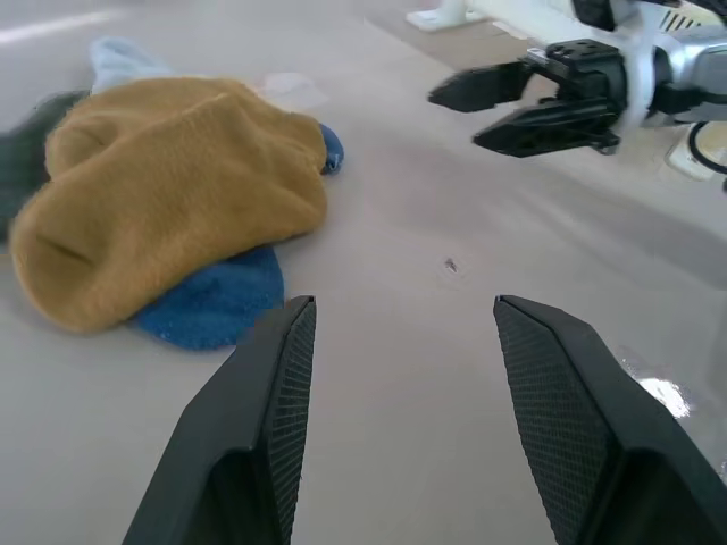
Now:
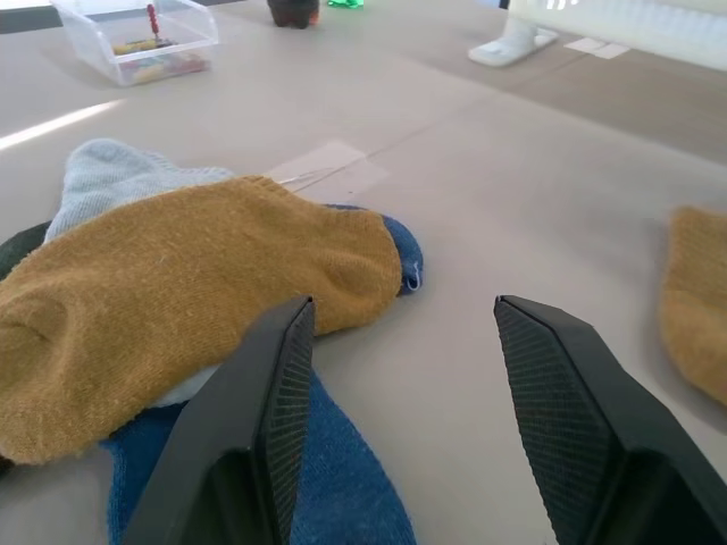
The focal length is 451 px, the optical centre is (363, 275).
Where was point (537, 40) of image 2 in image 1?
[468, 16]
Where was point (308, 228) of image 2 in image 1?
[268, 117]
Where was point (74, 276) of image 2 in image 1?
[127, 114]
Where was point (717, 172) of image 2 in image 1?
hidden
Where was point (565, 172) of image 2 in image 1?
[456, 116]
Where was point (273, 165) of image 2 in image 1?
[241, 80]
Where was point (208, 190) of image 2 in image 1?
[204, 81]
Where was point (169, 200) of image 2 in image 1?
[180, 83]
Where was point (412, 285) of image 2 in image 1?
[332, 166]
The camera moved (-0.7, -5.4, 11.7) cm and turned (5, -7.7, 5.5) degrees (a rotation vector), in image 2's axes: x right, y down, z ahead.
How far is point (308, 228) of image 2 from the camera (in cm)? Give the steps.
Same point in image 1: (268, 117)
Lens distortion: small
Corrected for the turn = (268, 117) rotated by (-5, 7.7, -5.5) degrees = (319, 169)
Disparity in y = 169 − 228 = -59 px
Pixels from centre = 169 − 275 = -106 px
Depth = (focal length × move down − pixels from centre × move ahead) / disparity = (451 × (-5.4) − (-106) × 11.7) / (-59) = (-2435.4 − (-1240.2)) / (-59) = -1195.2 / (-59) = 20.3 cm
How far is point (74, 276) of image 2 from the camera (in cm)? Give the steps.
Same point in image 1: (127, 114)
Lens distortion: small
Corrected for the turn = (127, 114) rotated by (-5, 7.7, -5.5) degrees = (193, 184)
Disparity in x = 193 − 74 = 119 px
Pixels from centre = 193 − 363 = -170 px
Depth = (focal length × move right − pixels from centre × move ahead) / disparity = (451 × (-0.7) − (-170) × 11.7) / 119 = (-315.7 − (-1989)) / 119 = 1673.3 / 119 = 14.1 cm
